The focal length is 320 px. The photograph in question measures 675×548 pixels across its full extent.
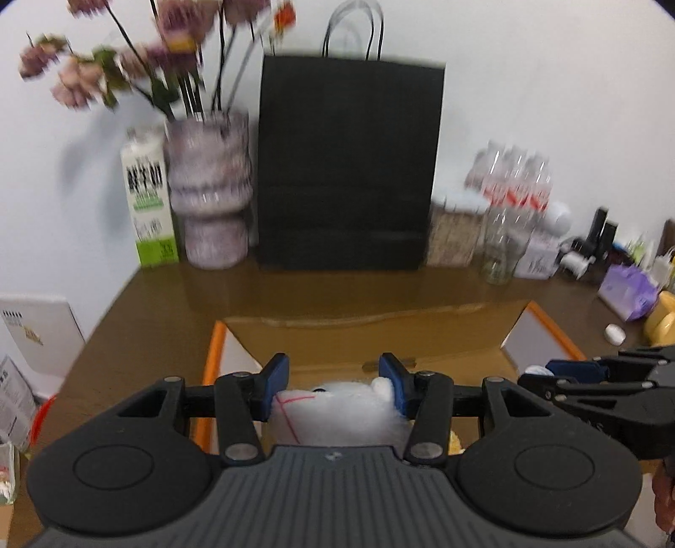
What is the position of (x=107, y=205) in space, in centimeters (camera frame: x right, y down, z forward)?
(-45.8, -15.5, 50.2)

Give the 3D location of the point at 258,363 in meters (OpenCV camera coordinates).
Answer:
(-0.074, 0.079, 0.291)

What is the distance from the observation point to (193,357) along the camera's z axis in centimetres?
31.4

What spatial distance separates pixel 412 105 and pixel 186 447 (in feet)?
1.456

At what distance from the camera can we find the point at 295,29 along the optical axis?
1.267ft

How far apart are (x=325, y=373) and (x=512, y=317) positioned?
0.220 m

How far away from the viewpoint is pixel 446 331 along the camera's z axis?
12.21 inches

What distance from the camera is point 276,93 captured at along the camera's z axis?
14.19 inches

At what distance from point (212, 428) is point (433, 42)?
0.611 metres

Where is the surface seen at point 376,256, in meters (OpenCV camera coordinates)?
(0.064, -0.039, 0.484)

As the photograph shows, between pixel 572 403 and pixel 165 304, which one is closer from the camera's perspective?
pixel 572 403

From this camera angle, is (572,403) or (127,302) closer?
(572,403)

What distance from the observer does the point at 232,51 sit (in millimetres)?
390

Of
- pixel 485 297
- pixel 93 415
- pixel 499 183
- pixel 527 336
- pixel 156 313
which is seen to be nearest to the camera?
pixel 93 415

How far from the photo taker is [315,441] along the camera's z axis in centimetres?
10.3

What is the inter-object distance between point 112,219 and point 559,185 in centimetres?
97.4

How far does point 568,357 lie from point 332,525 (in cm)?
31.1

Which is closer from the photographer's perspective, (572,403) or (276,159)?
(572,403)

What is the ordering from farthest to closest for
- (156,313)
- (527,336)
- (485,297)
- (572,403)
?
(485,297) > (156,313) > (527,336) > (572,403)

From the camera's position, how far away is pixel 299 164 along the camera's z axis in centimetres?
41.1

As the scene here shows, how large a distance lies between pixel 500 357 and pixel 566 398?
0.694ft

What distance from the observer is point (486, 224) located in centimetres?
48.9

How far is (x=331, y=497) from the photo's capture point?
4.6 cm
